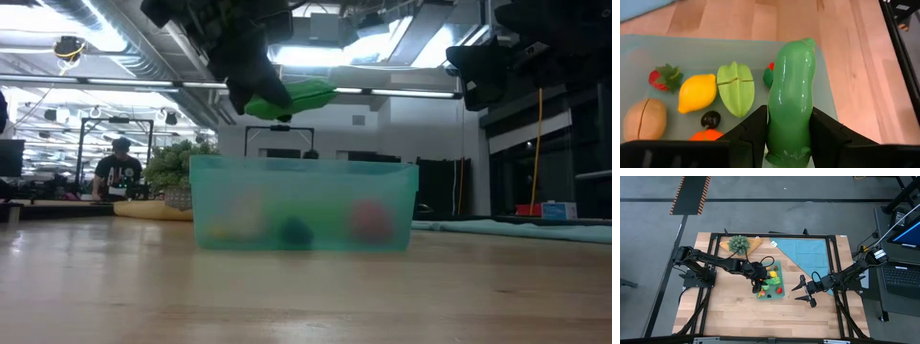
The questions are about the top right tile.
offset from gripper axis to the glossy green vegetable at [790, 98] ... 0.1 cm right; 2.0 cm up.
